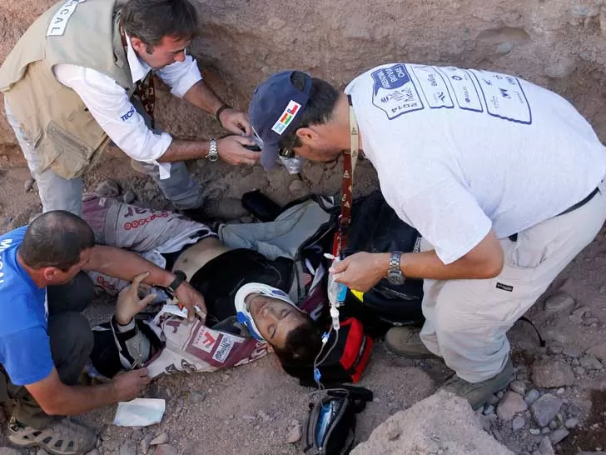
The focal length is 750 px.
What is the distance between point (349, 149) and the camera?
2.65m

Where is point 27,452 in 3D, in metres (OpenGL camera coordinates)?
(-1.30, -1.05, -3.48)

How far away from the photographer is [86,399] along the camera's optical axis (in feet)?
10.6

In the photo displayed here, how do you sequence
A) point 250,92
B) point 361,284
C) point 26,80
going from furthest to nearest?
point 250,92
point 26,80
point 361,284

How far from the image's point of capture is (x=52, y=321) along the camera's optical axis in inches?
131

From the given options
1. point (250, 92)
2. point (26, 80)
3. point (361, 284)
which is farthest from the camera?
point (250, 92)

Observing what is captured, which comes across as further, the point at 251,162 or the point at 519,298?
the point at 251,162

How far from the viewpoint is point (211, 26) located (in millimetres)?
3813

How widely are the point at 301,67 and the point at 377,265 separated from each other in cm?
150

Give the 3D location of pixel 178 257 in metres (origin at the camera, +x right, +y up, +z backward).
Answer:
(-0.67, -0.16, -4.03)

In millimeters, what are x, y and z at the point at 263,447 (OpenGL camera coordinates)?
(-179, -989, -3394)

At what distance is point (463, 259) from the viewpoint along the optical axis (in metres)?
2.45

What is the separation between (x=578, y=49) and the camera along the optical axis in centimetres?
340

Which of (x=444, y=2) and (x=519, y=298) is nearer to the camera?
(x=519, y=298)

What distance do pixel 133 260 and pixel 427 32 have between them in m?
1.77

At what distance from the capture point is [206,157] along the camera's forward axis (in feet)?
11.8

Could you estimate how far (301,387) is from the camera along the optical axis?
3645 mm

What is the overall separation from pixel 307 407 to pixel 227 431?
389 mm

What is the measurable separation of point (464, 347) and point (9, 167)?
314 centimetres

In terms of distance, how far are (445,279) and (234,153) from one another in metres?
1.33

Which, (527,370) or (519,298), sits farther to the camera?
(527,370)

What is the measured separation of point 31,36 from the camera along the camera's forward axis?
11.2 ft

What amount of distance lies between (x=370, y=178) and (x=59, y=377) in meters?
1.97
